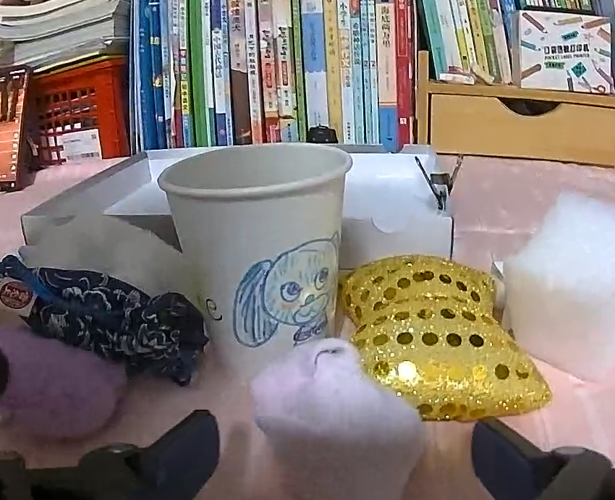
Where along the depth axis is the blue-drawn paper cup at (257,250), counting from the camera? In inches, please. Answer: 7.6 in.
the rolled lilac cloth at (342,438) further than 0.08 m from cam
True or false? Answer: True
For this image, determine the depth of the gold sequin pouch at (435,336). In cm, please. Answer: That's 19.8 cm.
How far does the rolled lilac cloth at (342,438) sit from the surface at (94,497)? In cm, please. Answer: roughly 8.3 cm
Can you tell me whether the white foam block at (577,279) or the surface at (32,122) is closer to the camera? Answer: The white foam block at (577,279) is nearer.
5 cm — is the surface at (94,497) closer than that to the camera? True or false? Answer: False
